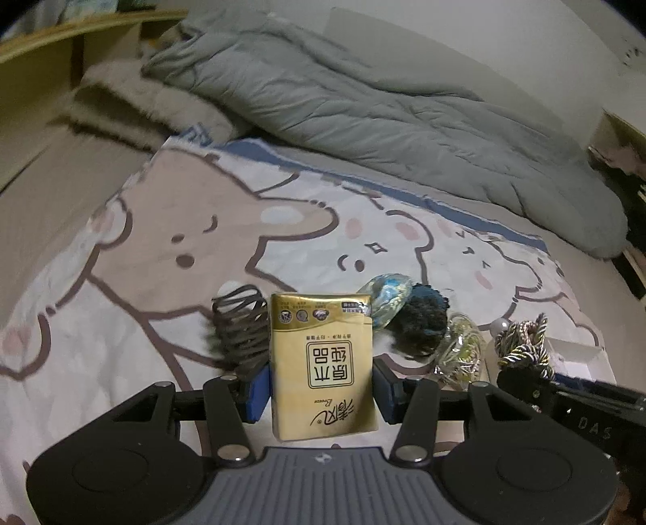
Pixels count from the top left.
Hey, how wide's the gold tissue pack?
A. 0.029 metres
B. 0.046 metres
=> B.
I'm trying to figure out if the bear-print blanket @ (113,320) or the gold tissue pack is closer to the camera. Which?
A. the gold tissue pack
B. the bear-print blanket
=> A.
